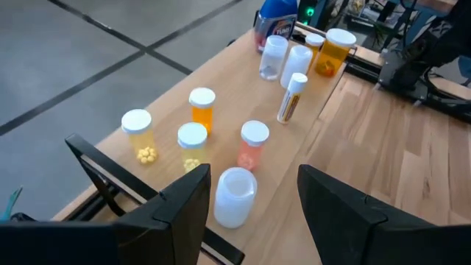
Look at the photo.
If they were matching objects, which would take up fewer pixels in this wrist-camera shot, the blue-capped bottle at x=275, y=22 or the white cap at x=136, y=120?
A) the blue-capped bottle
B) the white cap
Answer:
A
Would a block dropped immediately to the image-right of the white cap at x=136, y=120 crowd the space between the white cap at x=136, y=120 and the blue-capped bottle at x=275, y=22?
A) no
B) yes
Answer:
B
A robot reported the blue-capped bottle at x=275, y=22 as the more distant object compared with the white cap at x=136, y=120. Was that report accurate?
A) no
B) yes
Answer:
B
If the white cap at x=136, y=120 were nudged slightly rightward in the image, would it get farther sideways from the blue-capped bottle at x=275, y=22?
A) no
B) yes
Answer:
A
